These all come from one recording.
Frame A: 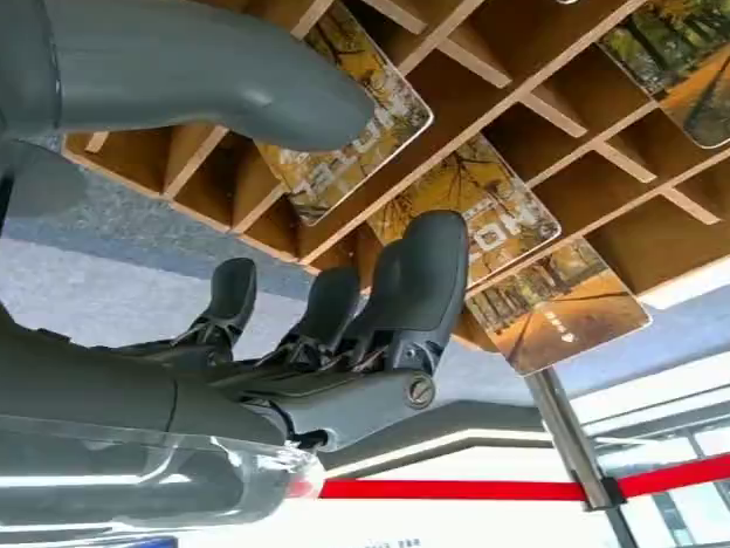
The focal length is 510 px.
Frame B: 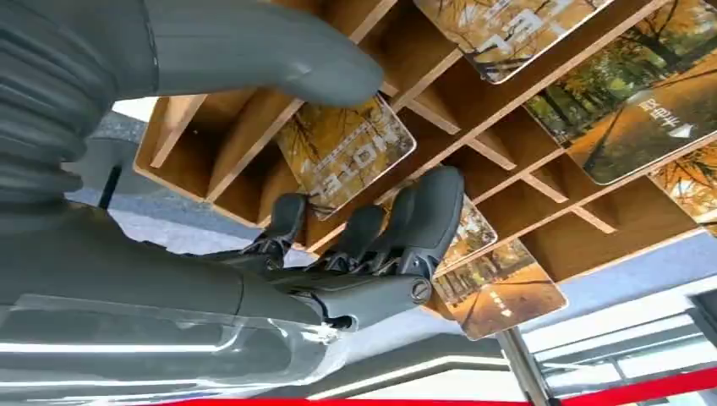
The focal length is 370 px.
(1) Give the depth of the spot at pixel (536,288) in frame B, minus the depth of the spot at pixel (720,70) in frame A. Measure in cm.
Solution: 3.9cm.
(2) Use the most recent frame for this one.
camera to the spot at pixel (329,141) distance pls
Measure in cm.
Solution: 14.2cm.
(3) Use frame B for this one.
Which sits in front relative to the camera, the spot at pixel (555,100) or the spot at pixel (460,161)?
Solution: The spot at pixel (555,100).
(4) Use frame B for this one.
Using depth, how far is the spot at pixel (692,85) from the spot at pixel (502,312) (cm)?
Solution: 12.3cm.
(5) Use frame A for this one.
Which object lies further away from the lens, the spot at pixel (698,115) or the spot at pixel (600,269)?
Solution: The spot at pixel (600,269).
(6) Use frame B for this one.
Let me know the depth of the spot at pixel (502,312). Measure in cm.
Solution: 18.8cm.
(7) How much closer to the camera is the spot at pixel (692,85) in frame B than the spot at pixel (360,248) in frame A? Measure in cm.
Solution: 7.9cm.
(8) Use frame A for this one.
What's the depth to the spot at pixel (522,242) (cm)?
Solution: 16.3cm.
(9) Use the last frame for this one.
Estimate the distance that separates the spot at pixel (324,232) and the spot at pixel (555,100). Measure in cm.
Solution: 11.3cm.
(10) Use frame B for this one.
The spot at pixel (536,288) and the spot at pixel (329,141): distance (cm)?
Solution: 12.7cm.
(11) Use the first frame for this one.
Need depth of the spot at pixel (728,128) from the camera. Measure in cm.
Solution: 14.2cm.
